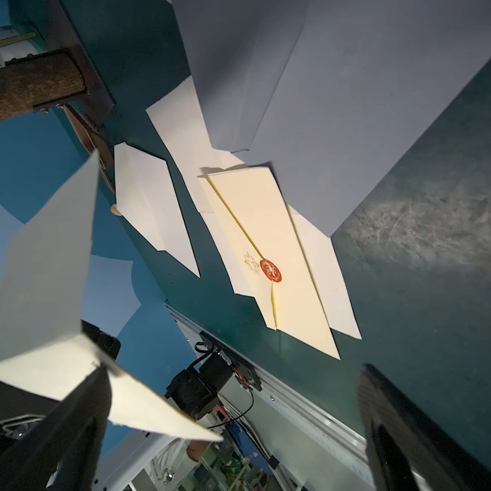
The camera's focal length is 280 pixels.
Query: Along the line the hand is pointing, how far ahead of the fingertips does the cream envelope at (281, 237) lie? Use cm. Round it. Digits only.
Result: 17
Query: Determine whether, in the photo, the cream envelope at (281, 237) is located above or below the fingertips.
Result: above
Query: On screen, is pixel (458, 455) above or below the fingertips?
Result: below
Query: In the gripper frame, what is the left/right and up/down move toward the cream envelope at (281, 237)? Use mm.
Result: right: 49, down: 34
